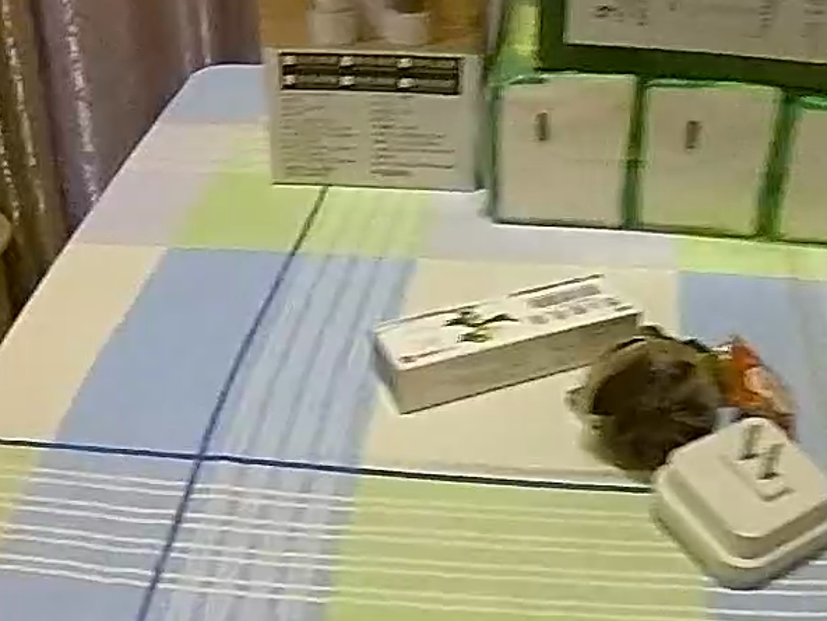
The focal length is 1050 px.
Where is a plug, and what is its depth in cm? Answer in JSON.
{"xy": [742, 509], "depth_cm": 40.7}
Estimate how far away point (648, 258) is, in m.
0.59
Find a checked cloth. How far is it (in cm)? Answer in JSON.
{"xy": [401, 546], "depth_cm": 42.1}
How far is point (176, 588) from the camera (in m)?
0.40
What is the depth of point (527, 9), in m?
0.62
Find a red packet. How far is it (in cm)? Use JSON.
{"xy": [755, 385], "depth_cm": 46.9}
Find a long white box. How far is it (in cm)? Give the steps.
Location: (506, 334)
Edge pixels: (379, 371), (641, 310)
Span in the image = √((641 − 379)² + (371 − 310)²) = 269 px
Real span ≈ 13.2 cm
Distance from the camera = focal length × real span ÷ span in the image = 1050 × 13.2 ÷ 269 = 51.5 cm
